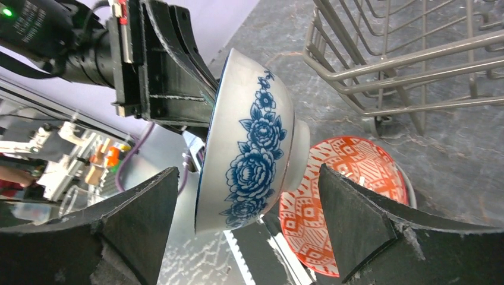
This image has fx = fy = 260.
What distance is the bowl at pixel column 258, row 139 from the robot's fingertips, in centimeters? I estimate 3.5 centimeters.
